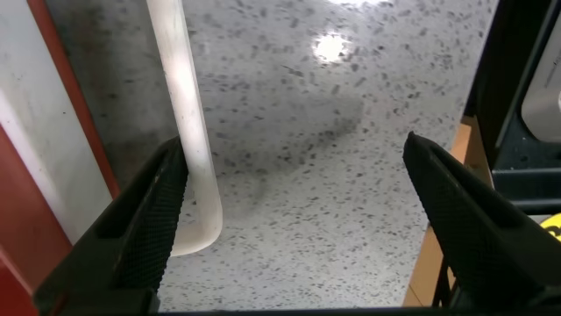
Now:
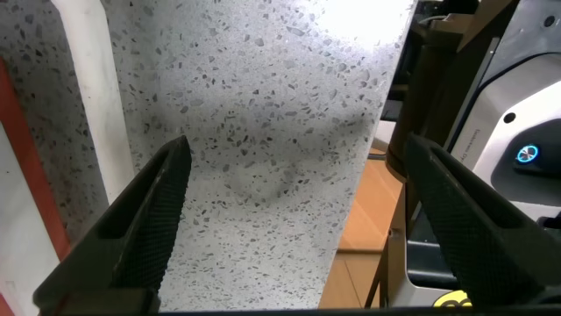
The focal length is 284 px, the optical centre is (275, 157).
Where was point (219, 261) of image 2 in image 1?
[324, 205]
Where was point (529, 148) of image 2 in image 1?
out of view
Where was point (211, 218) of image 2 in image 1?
[318, 153]
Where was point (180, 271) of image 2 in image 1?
[283, 223]
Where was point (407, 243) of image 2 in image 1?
[491, 173]
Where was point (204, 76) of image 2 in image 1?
out of view
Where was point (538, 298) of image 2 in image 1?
on the gripper
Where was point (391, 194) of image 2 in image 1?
hidden
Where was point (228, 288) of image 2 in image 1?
[331, 237]
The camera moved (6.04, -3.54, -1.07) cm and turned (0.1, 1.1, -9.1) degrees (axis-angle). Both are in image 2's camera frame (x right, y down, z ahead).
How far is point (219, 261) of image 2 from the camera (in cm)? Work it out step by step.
Same point in image 1: (324, 205)
Lens distortion: small
With the camera's turn undone = (324, 205) rotated by (-0.1, -1.1, 9.1) degrees = (310, 212)
Parallax in x = 310 - 219 = 91 px
Pixels from centre = 310 - 275 = 35 px
Depth = (focal length × move right - pixels from centre × move ahead) / parallax = (284 × 6.04 - 35 × (-1.07)) / 91 = (1715.36 - (-37.45)) / 91 = 1752.81 / 91 = 19.3 cm
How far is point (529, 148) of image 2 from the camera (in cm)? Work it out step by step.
Same point in image 1: out of view, so can't triangulate
Estimated depth ≈ 21.5 cm
